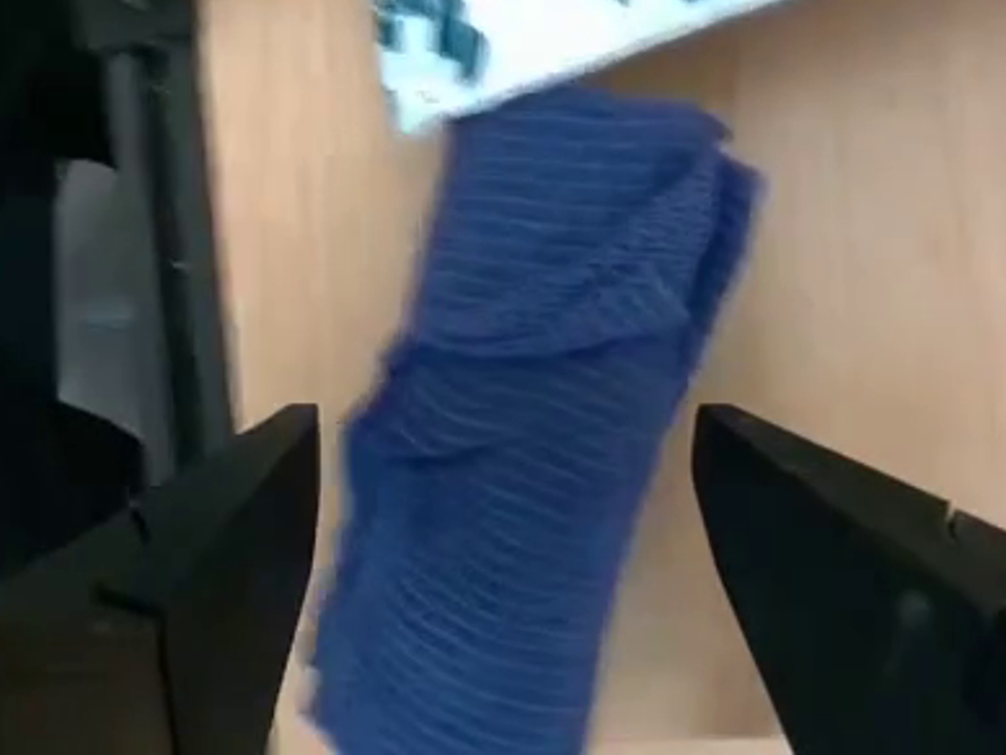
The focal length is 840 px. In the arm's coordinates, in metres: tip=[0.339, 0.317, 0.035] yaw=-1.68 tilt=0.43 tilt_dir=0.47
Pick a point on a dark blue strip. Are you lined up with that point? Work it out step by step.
Dark blue strip: at (536, 420)
Spot straight below the gripper: (503, 437)
Offset right in the picture ≈ 0.005 m
Offset up in the picture ≈ 0.004 m
Picture right, in the arm's axes = (cos(yaw), sin(yaw)) = (cos(-1.68), sin(-1.68)) = (-0.109, -0.994)
Picture up, in the arm's axes = (-sin(yaw), cos(yaw)) = (0.994, -0.109)
Move = offset right * picture right + offset up * picture up = 0.005 * (-0.109, -0.994) + 0.004 * (0.994, -0.109) = (0.003, -0.005) m
Goal = tip + move = (0.339, 0.317) + (0.003, -0.005) = (0.342, 0.312) m
Distance to move = sqrt(0.003^2 + (-0.005)^2) = 0.006 m
Lined up (within 0.02 m)? 0.006 < 0.02, so yes
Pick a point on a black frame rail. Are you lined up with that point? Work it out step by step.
Black frame rail: at (151, 187)
Spot straight below the gripper: (503, 437)
Offset right in the picture ≈ -0.071 m
Offset up in the picture ≈ 0.039 m
Picture right, in the arm's axes = (cos(yaw), sin(yaw)) = (cos(-1.68), sin(-1.68)) = (-0.109, -0.994)
Picture up, in the arm's axes = (-sin(yaw), cos(yaw)) = (0.994, -0.109)
Move = offset right * picture right + offset up * picture up = -0.071 * (-0.109, -0.994) + 0.039 * (0.994, -0.109) = (0.047, 0.066) m
Goal = tip + move = (0.339, 0.317) + (0.047, 0.066) = (0.386, 0.383) m
Distance to move = sqrt(0.047^2 + 0.066^2) = 0.081 m
Lined up (within 0.02 m)? 0.081 >= 0.02, so no
